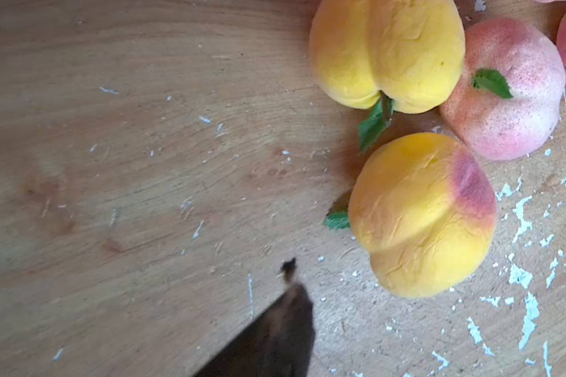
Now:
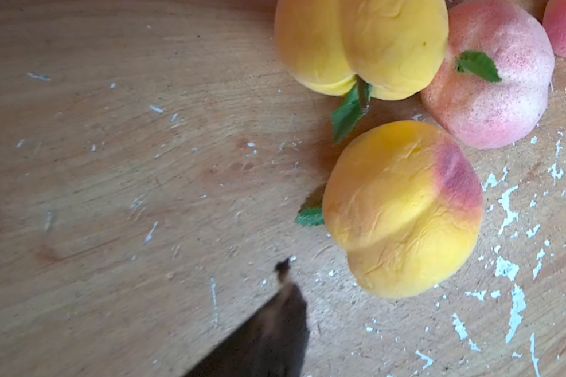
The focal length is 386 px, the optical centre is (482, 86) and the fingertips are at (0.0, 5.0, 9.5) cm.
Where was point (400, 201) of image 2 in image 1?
[419, 208]
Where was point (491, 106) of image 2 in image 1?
[504, 120]
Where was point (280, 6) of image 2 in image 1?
[314, 28]
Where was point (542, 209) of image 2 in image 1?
[556, 219]
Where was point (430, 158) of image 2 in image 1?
[447, 168]
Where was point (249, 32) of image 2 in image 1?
[285, 51]
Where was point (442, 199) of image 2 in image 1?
[458, 206]
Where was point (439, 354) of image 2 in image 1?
[454, 356]
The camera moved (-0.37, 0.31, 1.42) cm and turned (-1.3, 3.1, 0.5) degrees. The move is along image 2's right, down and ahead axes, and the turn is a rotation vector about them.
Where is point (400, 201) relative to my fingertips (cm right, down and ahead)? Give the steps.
Match in image 1: (419, 208)
Lens distortion: small
With the camera's turn undone = (419, 208) rotated by (1.3, -3.1, -0.5) degrees = (399, 200)
Shift in x = 399 - 400 = -1 px, too small to triangulate
Estimated depth ≈ 17.0 cm
Right of the camera ≈ -3.6 cm
Down from the camera ≈ 4.8 cm
Offset = (right, down, depth) - fingertips = (-3.6, 4.8, 17.0) - (0.0, 5.0, 9.5) = (-3.6, -0.2, 7.5) cm
Is that point where the fingertips would close? no
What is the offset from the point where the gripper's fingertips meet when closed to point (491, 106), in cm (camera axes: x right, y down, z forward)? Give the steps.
Match in image 1: (504, 120)
Lens distortion: small
With the camera's turn undone = (504, 120) rotated by (1.3, -3.1, -0.5) degrees = (483, 111)
Shift in x = 483 - 491 = -8 px, too small to triangulate
Estimated depth ≈ 19.7 cm
Right of the camera = (x - centre x) * depth / focal length = (491 - 482) * 19.7 / 386 = 0.5 cm
Down from the camera = (y - centre y) * depth / focal length = (106 - 86) * 19.7 / 386 = 1.0 cm
Offset = (right, down, depth) - fingertips = (0.5, 1.0, 19.7) - (0.0, 5.0, 9.5) = (0.5, -4.0, 10.2) cm
Is that point where the fingertips would close? no
